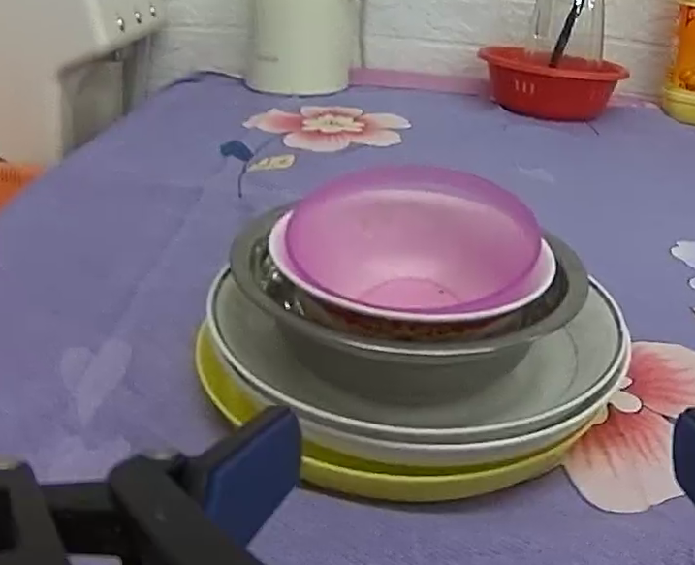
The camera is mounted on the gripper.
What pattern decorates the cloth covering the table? Large pink flowers
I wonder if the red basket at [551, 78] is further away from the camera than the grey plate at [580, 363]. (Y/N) Y
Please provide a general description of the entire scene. A stack of bowls and plates in various colours rests on a cloth-covered table, with the dark fingers of a gripper visible at the lower edge. Behind the stack are a pale cylindrical object, a red container holding a clear item, and part of an orange and yellow object. A white brick-patterned wall forms the background.
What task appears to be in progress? Stacking or unstacking dishes
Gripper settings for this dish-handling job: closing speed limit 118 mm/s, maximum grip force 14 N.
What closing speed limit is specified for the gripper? The specified closing speed limit is 118 mm/s.
